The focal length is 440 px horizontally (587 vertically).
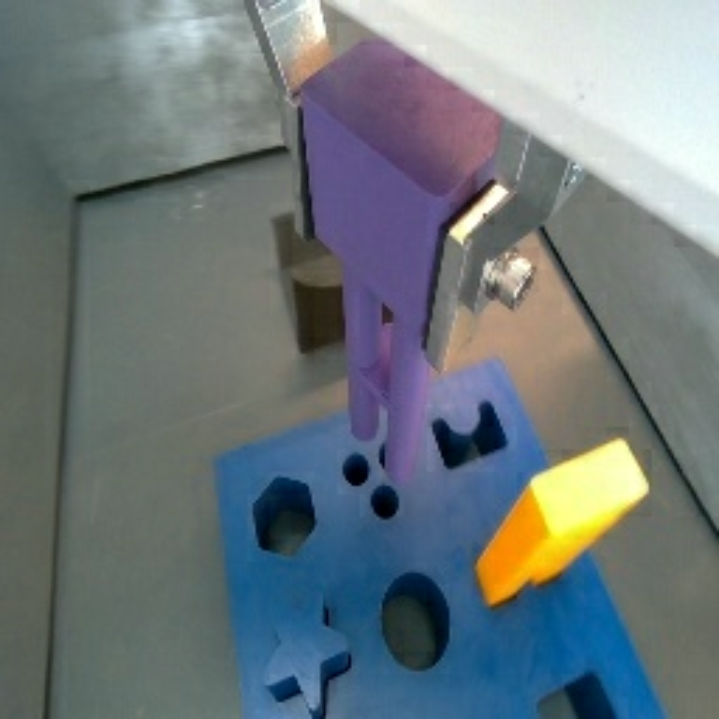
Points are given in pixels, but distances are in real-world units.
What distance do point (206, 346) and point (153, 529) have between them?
13.2cm

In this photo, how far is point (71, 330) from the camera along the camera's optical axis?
415 mm

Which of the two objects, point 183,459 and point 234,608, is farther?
point 183,459

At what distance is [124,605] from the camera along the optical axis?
312 millimetres

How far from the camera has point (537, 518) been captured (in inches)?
7.85

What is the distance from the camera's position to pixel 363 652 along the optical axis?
10.19 inches

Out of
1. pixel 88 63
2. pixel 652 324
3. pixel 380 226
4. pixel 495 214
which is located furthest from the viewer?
pixel 88 63

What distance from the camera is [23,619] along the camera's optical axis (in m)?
0.29

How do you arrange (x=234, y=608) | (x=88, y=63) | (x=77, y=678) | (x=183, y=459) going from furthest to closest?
(x=88, y=63) > (x=183, y=459) > (x=77, y=678) > (x=234, y=608)

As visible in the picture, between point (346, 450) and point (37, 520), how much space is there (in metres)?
0.23

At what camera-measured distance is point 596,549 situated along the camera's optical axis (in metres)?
0.34

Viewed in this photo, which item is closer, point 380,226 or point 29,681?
point 380,226

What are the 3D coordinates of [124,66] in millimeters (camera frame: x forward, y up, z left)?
(480, 246, 249)

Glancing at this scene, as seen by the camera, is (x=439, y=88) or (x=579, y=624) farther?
(x=579, y=624)

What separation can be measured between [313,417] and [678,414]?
12.32 inches

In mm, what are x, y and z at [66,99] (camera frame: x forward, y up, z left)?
(471, 214, 309)

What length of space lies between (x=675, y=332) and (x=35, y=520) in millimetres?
534

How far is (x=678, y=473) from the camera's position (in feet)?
1.20

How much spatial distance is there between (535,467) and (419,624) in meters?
0.12

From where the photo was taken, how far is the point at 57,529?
1.094 feet

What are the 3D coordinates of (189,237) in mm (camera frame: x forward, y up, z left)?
(474, 102, 175)

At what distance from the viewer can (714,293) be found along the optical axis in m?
0.37

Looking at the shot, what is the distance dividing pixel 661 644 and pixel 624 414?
144 millimetres
